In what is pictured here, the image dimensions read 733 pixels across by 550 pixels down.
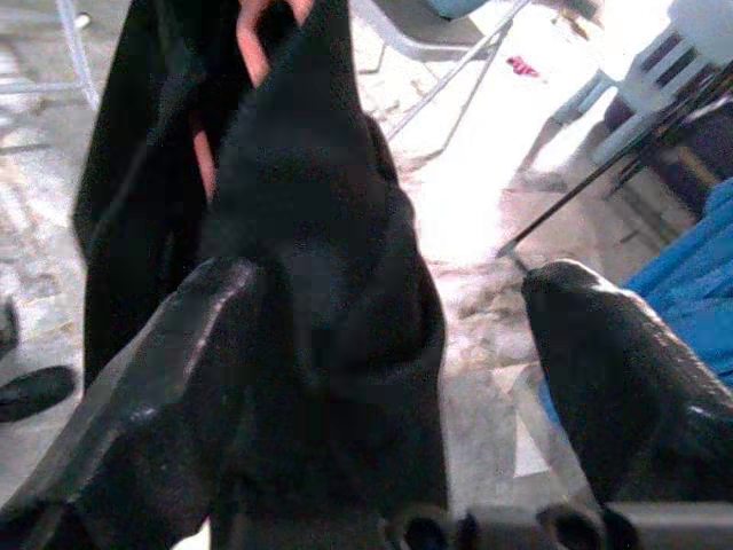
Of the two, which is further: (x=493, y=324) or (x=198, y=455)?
(x=493, y=324)

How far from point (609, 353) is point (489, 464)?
1.036 meters

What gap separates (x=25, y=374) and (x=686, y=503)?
96.2 centimetres

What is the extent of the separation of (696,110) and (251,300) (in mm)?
1336

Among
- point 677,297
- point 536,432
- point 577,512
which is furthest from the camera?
point 536,432

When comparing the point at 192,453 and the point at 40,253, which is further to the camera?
the point at 40,253

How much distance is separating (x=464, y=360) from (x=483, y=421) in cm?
14.5

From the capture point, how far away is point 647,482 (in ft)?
0.209

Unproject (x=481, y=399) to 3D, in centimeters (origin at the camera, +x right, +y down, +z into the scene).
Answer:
(26.6, 30.3, 107.4)

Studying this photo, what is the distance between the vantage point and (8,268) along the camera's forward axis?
2.788ft

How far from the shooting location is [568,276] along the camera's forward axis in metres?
0.093

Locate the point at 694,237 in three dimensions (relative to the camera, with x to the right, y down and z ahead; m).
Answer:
(0.551, -0.052, 0.774)

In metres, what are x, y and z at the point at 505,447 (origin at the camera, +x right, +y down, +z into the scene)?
(0.311, 0.400, 1.033)

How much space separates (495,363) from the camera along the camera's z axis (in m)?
1.143

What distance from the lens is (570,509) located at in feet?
0.208

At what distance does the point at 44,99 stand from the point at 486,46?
3.435 ft

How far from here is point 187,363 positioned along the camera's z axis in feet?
0.214

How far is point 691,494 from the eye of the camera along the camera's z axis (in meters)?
0.062

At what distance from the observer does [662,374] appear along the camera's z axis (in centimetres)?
6.3

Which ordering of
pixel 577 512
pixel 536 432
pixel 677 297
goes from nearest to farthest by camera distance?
pixel 577 512, pixel 677 297, pixel 536 432

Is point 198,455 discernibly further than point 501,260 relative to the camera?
No

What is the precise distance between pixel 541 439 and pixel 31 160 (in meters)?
1.279

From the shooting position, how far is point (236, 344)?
0.258 ft
